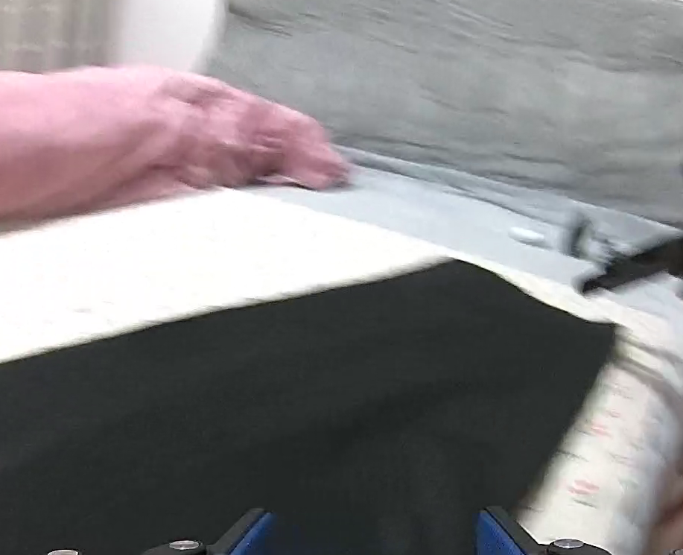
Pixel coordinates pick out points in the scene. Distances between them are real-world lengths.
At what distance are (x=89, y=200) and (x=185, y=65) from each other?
164.9 centimetres

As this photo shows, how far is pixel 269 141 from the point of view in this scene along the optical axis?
43.00 inches

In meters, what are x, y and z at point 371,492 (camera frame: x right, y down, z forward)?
(0.014, 0.102, 0.250)

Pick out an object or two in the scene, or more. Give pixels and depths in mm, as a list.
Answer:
- bed (5, 287): 465 mm

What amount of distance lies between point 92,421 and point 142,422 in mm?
28

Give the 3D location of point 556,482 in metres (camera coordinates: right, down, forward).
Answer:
(0.118, 0.109, 0.272)

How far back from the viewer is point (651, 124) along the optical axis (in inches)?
42.30

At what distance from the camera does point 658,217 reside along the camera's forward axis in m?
1.055

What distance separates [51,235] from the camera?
0.646m

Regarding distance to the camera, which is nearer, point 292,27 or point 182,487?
point 182,487

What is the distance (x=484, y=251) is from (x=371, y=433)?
57.6cm

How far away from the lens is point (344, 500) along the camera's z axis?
0.242m

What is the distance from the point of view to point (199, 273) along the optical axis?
0.552 m

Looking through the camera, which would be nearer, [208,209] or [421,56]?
[208,209]

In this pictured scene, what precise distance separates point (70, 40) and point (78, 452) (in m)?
2.616

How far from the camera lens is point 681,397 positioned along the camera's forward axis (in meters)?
0.422

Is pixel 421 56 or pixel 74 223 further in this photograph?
pixel 421 56

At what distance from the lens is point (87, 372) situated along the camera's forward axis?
0.312 metres
